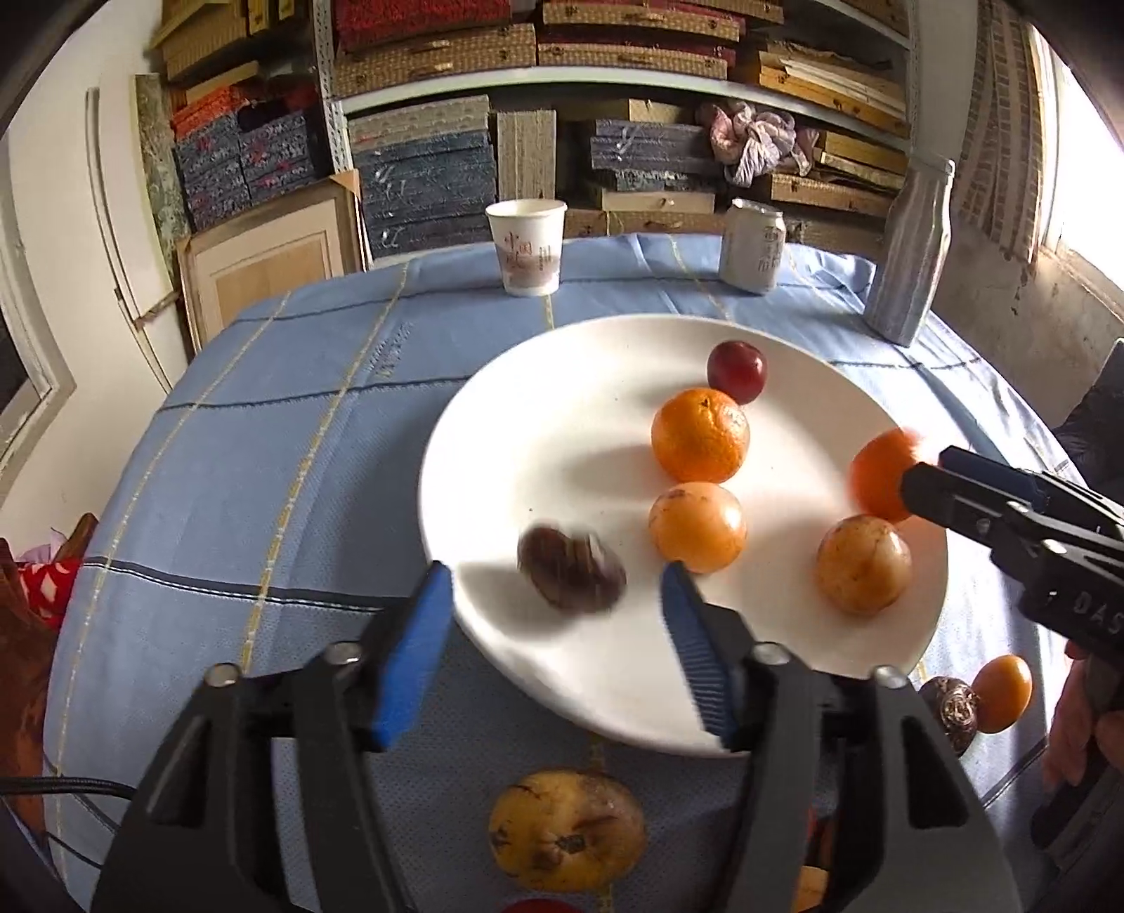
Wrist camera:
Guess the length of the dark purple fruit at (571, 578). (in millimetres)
39 millimetres
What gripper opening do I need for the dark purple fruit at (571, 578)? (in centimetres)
2.7 centimetres
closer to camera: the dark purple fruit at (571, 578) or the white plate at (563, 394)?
The dark purple fruit
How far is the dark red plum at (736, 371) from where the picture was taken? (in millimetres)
226 millimetres
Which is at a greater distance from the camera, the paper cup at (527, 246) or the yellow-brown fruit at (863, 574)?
The paper cup
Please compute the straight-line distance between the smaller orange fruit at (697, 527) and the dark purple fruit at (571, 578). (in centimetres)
5.5 centimetres
